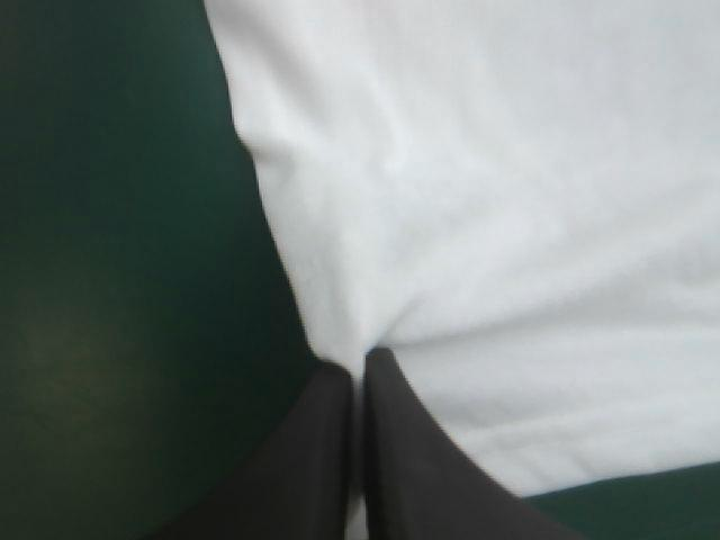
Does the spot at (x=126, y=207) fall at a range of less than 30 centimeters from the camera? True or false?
True
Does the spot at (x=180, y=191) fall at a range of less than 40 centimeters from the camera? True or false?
True
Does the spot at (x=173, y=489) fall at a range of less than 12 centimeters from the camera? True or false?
False
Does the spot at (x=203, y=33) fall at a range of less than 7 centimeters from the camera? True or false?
False
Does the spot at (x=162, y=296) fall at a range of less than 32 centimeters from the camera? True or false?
True
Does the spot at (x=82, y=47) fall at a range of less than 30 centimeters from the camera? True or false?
True
